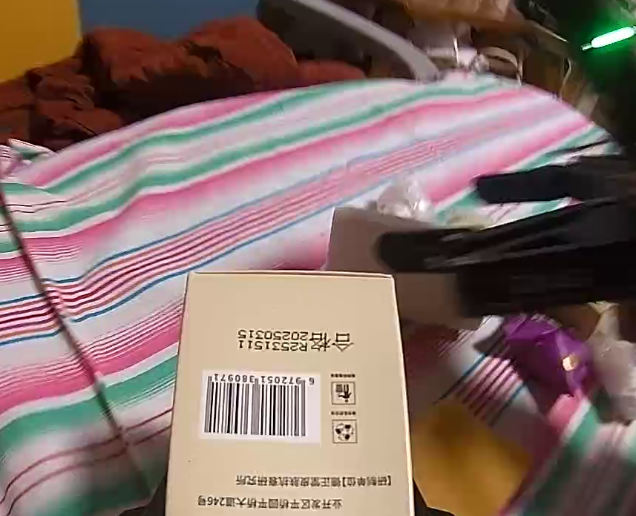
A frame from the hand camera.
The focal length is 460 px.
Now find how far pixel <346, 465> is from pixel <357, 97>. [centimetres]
41.5 centimetres

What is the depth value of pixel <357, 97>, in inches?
17.4 inches

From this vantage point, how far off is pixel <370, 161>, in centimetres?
37.7 centimetres

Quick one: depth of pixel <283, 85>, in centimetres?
43.4 centimetres

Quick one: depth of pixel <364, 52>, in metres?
0.702 metres

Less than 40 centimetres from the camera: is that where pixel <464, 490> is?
yes

